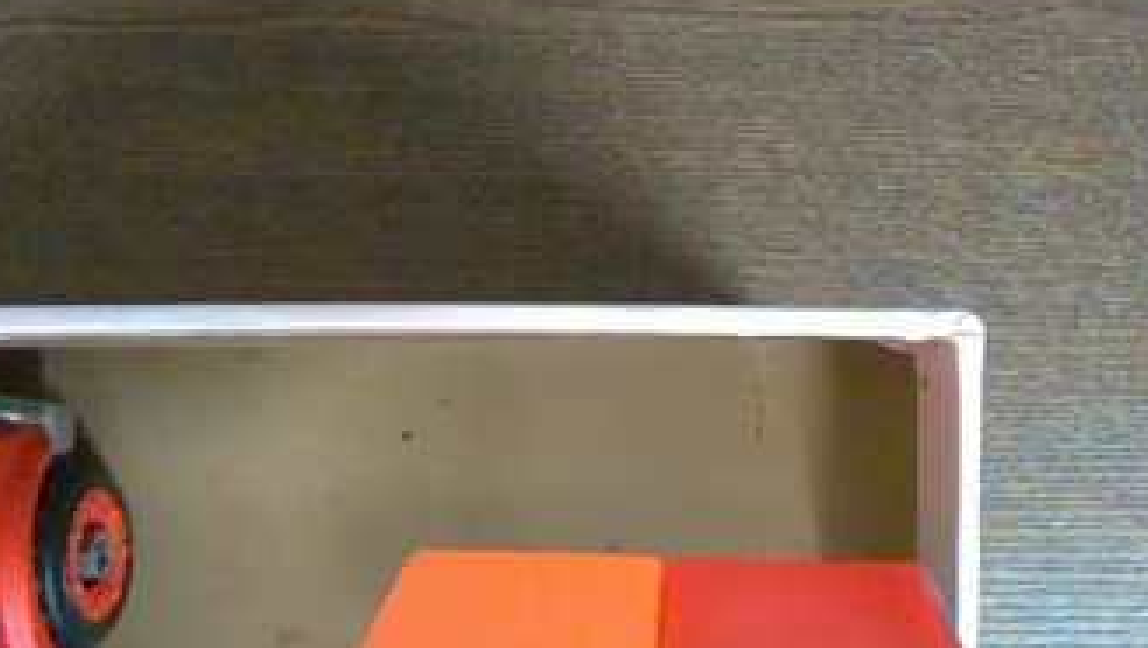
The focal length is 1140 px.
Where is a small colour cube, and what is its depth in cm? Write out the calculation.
Pixel: (792, 628)
Edge pixels: (663, 629), (953, 633)
Apparent size = √((953 - 663)² + (633 - 629)²) = 290 px
Actual size ≈ 2.5 cm
Distance = focal length × actual size / apparent size = 1140 × 2.5 / 290 = 9.8 cm
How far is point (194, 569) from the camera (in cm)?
21.1
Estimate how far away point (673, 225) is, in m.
0.213
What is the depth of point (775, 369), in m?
0.215
